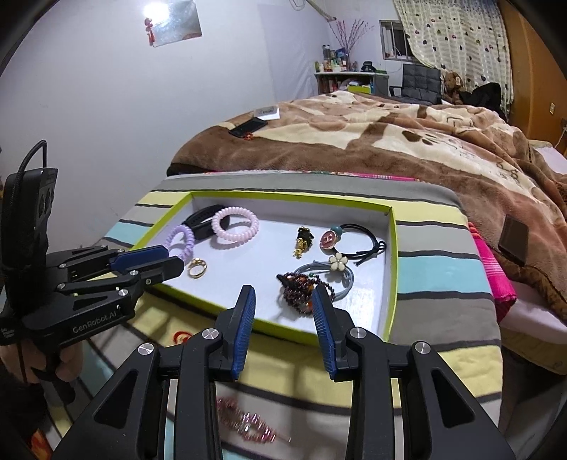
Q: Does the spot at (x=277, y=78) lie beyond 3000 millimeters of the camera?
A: No.
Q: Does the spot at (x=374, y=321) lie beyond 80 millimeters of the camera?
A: Yes.
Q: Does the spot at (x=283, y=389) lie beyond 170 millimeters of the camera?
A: No.
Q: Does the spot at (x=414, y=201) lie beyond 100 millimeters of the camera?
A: Yes.
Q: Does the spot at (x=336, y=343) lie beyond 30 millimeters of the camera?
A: Yes.
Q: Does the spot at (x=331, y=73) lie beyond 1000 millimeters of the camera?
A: Yes.
